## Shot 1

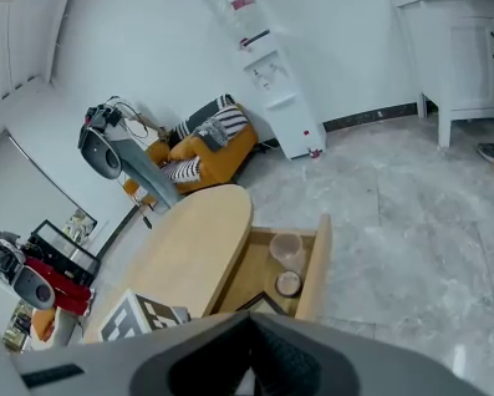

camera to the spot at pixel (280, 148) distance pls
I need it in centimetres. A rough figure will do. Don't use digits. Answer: one hundred sixty-six centimetres
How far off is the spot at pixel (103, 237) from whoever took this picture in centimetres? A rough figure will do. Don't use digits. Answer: two hundred fifty-nine centimetres
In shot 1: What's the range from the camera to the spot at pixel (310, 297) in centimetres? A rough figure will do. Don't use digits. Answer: twenty-five centimetres
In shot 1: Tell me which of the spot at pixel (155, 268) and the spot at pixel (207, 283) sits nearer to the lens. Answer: the spot at pixel (207, 283)
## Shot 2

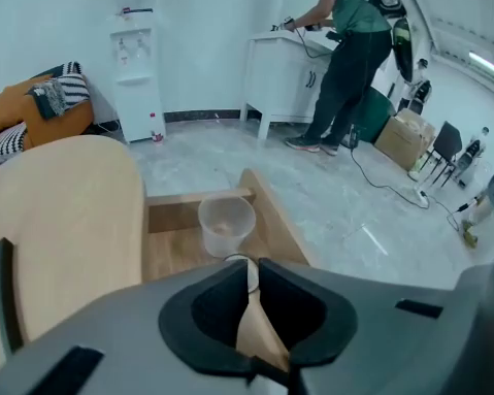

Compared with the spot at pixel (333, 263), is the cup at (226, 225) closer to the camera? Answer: yes
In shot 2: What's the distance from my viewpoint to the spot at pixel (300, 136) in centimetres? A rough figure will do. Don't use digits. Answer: one hundred seventeen centimetres
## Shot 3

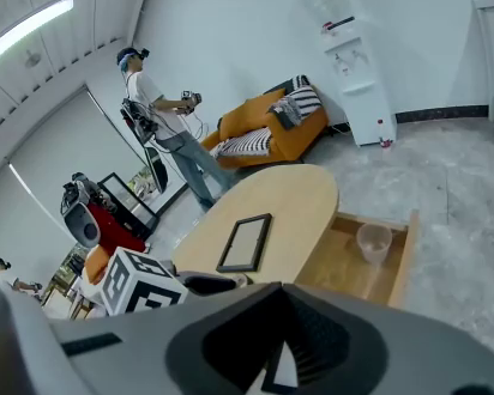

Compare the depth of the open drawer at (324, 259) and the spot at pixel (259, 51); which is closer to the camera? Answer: the open drawer at (324, 259)
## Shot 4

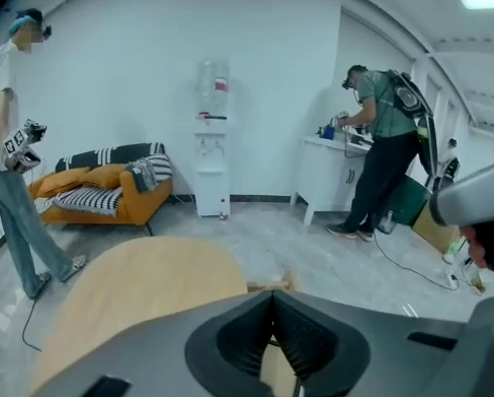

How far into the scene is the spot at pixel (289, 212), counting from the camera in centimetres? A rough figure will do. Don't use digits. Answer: one hundred fifty-six centimetres
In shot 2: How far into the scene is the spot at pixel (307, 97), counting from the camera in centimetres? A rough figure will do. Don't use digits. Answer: one hundred four centimetres
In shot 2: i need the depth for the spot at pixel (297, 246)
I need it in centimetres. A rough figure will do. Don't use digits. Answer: sixteen centimetres
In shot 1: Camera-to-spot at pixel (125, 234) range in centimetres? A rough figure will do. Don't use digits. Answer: two hundred forty-nine centimetres
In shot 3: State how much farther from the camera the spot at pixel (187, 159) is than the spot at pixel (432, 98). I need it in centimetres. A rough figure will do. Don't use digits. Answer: eighty-eight centimetres
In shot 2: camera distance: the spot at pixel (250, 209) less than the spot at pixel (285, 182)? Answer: yes
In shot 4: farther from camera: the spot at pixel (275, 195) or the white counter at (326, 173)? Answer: the spot at pixel (275, 195)
